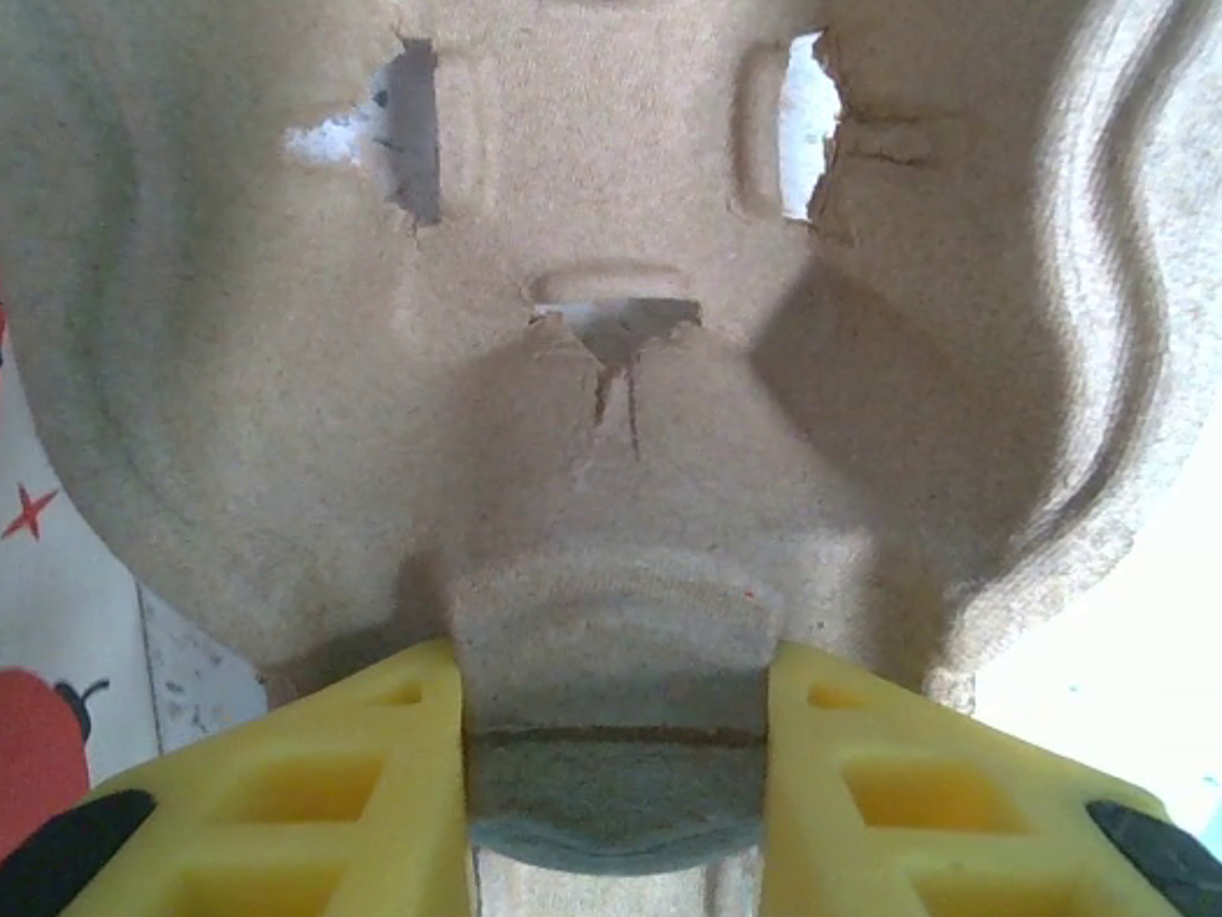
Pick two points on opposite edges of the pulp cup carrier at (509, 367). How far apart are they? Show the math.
Actual size ~ 10.0 cm
Edges: (19, 367), (1218, 367)
Apparent size = 1218 - 19 = 1199 px
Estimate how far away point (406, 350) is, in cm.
10.2
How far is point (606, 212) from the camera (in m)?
0.108
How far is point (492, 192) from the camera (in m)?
0.107
